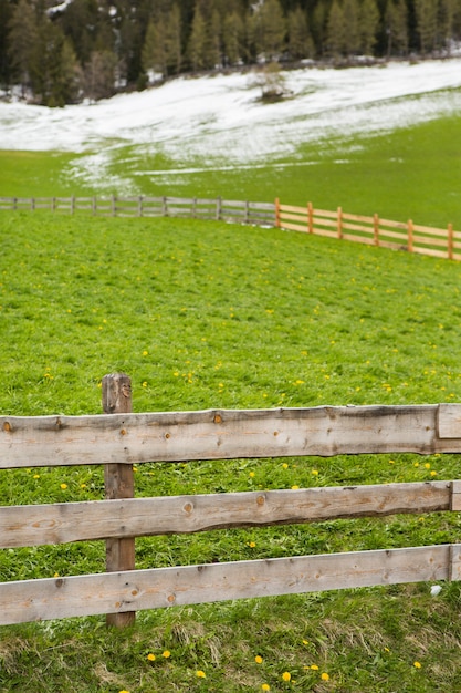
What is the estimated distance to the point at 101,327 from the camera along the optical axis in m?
12.1

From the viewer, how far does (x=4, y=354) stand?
390 inches

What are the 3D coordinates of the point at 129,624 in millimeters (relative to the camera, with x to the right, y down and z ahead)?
(-655, 1809, 4188)

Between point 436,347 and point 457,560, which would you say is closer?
point 457,560

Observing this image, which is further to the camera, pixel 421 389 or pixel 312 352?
pixel 312 352

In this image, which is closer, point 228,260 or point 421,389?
point 421,389

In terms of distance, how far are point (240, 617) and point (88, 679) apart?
1104mm

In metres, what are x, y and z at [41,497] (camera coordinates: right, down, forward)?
(-1.80, 1.43, 6.12)

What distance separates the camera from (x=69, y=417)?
154 inches

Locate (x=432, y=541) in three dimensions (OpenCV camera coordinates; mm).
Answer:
(1815, 1751, 5773)

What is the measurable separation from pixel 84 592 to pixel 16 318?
8.93 metres

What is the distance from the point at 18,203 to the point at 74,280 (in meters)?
21.5

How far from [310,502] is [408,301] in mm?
14037

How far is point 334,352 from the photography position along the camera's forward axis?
1176 cm

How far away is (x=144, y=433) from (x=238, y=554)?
2.04 meters

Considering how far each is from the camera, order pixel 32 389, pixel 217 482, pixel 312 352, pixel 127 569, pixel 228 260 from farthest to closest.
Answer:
pixel 228 260, pixel 312 352, pixel 32 389, pixel 217 482, pixel 127 569

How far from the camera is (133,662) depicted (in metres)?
3.97

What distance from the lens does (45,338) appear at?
10992 millimetres

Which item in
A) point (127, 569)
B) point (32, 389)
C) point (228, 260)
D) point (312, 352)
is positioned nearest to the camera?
point (127, 569)

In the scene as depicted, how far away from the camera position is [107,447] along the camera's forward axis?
3971mm

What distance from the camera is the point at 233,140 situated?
71.6 m

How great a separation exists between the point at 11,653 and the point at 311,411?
2.38 meters

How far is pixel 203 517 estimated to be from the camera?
412cm
